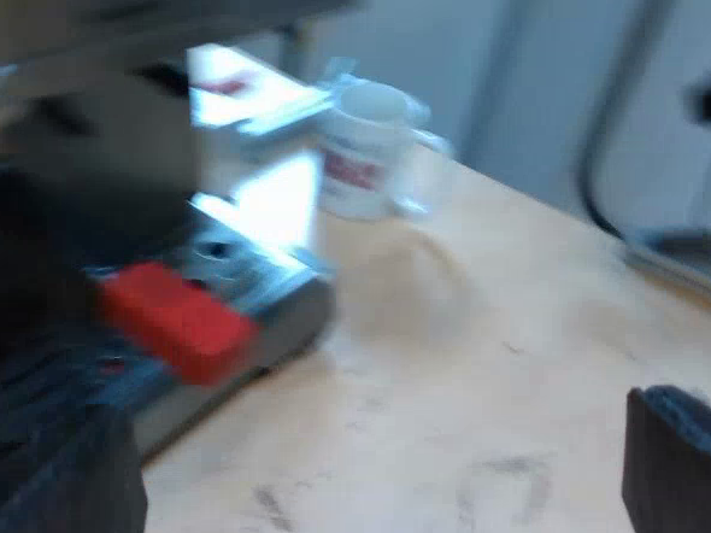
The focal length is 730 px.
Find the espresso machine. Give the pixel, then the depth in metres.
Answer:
[115,160], 0.440 metres

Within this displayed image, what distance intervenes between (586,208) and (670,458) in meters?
1.288

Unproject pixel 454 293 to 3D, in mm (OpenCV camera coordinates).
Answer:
(79, 22, 577)

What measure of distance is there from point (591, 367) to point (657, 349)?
6.8 cm

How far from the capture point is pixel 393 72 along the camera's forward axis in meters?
1.520

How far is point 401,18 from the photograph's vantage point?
4.755 feet

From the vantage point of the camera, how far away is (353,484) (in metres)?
0.415

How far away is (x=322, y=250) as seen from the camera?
59.6 centimetres

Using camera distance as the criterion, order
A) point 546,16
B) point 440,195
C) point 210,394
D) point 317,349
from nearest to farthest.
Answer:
point 210,394, point 317,349, point 440,195, point 546,16

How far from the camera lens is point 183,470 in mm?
404

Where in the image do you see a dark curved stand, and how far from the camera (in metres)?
(588, 173), 1.292 metres

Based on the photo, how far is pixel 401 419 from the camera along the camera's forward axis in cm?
46.0

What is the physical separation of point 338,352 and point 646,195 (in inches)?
35.94

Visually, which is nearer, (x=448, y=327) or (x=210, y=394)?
(x=210, y=394)

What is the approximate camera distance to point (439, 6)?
1.380 m

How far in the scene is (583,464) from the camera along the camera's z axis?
1.490ft

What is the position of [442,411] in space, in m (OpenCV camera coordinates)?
(0.057, 0.094, 0.471)

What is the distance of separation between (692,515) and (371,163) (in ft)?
1.748

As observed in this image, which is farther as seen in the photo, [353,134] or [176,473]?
[353,134]
